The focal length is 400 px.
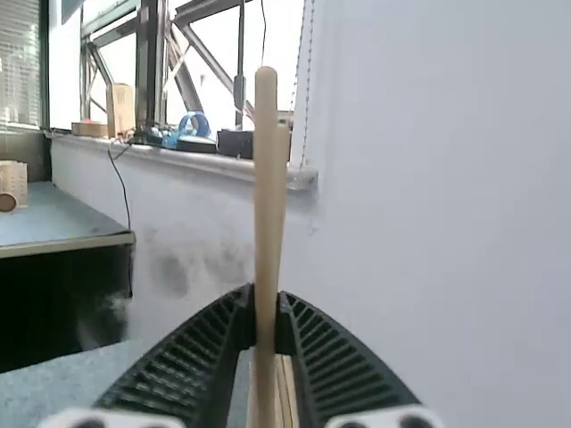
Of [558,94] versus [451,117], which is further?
[451,117]

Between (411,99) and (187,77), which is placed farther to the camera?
(187,77)

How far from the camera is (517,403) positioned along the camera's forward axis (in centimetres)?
39.9

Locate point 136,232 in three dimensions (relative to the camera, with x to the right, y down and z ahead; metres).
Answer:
(-0.431, 0.047, 1.095)

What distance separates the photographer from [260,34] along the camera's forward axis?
826 millimetres

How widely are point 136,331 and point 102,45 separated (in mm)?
1122

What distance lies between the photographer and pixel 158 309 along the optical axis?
102.8 cm

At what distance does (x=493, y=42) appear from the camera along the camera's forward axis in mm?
398

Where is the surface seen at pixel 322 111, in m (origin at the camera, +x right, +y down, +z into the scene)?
(0.039, -0.147, 0.569)

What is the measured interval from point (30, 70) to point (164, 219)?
4.147 feet

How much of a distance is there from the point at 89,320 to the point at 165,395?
4.663 feet

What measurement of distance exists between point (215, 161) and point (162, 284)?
415mm

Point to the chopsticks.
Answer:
[266,178]

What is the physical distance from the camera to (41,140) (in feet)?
5.771

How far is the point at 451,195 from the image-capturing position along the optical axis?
43.6 cm

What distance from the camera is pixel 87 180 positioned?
136.9 centimetres

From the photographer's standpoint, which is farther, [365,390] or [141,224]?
[141,224]

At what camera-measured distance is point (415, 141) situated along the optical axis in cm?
46.5
